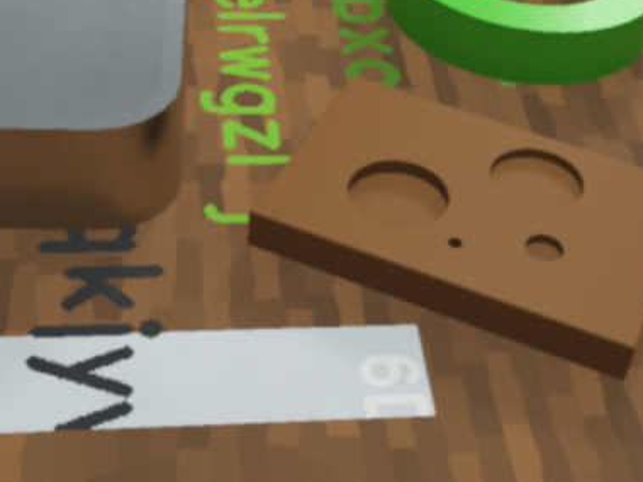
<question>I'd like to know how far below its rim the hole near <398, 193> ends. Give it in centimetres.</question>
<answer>0.5</answer>
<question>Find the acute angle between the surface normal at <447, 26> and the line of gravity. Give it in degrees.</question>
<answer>90</answer>
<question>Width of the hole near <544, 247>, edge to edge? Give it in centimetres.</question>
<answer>1.2</answer>
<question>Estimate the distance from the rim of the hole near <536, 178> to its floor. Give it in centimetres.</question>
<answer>0.4</answer>
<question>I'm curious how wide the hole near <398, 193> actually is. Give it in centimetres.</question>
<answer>3.2</answer>
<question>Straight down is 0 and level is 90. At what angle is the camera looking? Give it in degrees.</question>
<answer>46</answer>
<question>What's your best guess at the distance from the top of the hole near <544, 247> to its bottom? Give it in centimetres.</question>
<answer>0.3</answer>
